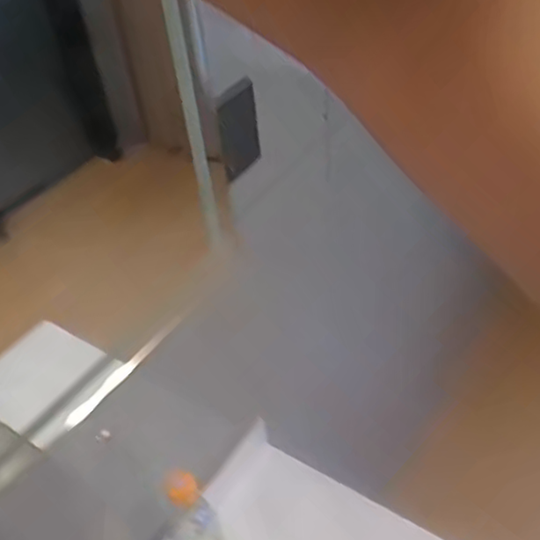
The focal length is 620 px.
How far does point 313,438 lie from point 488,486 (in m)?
0.241

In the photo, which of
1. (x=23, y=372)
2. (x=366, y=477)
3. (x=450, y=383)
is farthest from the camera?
(x=23, y=372)

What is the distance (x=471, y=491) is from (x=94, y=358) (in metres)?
0.605

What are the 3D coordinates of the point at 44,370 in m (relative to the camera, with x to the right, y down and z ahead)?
(-0.355, 0.159, 0.990)

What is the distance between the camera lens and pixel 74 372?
3.246ft

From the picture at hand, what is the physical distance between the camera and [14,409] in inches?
37.04

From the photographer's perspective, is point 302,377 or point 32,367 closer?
point 302,377

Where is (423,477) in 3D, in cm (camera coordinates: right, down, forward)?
(18.0, 24.4, 72.1)

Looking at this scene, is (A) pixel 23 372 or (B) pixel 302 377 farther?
(A) pixel 23 372

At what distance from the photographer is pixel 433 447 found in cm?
68.7

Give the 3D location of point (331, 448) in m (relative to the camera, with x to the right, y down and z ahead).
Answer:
(0.080, 0.234, 0.813)

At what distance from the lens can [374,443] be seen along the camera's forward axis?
2.523ft

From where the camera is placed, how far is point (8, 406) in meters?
0.941

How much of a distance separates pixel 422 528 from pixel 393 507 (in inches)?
1.63

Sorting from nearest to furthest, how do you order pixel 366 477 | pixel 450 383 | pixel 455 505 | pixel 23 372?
pixel 450 383 < pixel 455 505 < pixel 366 477 < pixel 23 372

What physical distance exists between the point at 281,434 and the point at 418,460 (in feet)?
0.686

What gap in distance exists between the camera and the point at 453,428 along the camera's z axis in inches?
25.69

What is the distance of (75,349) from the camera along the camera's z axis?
39.98 inches

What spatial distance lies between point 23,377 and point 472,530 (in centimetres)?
68.7

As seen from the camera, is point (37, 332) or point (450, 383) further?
point (37, 332)

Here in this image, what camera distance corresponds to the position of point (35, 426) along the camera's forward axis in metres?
0.932

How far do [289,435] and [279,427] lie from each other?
0.064 feet

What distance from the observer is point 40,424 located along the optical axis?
3.068 ft
